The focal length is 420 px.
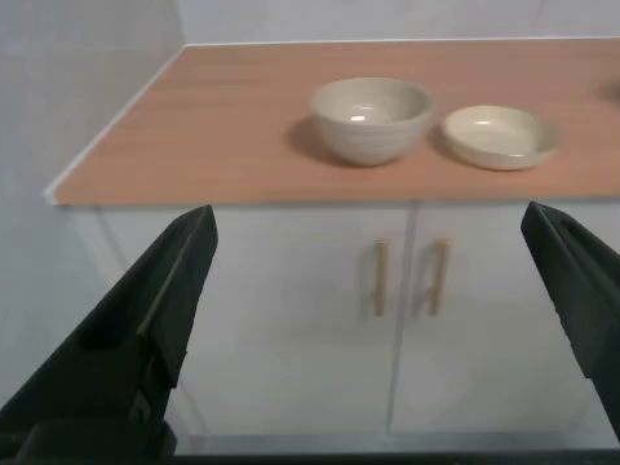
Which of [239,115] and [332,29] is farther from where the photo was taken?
[332,29]

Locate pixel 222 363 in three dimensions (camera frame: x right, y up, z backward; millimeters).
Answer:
(-129, -197, -637)

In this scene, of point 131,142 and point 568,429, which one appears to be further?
point 568,429

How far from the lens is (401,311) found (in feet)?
1.795

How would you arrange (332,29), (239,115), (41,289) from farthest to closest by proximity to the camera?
(332,29) → (239,115) → (41,289)

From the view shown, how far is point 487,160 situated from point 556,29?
0.559 m

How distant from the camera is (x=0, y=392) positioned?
0.366 m

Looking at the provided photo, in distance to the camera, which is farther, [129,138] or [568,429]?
[568,429]

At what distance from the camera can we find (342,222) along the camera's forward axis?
0.455 meters

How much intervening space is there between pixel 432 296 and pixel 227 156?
1.000 ft

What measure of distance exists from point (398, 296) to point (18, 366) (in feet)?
1.305

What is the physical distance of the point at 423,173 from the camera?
1.504ft

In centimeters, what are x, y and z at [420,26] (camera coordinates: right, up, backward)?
(22.0, 40.8, -81.5)

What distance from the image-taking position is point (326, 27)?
831 millimetres

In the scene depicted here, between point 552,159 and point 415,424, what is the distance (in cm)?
52.2

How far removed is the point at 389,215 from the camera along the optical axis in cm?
44.4

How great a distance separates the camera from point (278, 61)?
757 millimetres

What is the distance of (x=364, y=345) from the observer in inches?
23.54

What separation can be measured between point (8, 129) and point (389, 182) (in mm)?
349

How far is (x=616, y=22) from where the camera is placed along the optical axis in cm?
77.7

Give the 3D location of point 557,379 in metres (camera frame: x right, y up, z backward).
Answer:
(0.396, -0.235, -0.633)

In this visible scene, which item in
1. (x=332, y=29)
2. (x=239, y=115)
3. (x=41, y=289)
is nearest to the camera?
(x=41, y=289)

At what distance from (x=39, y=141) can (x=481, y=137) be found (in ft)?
1.566
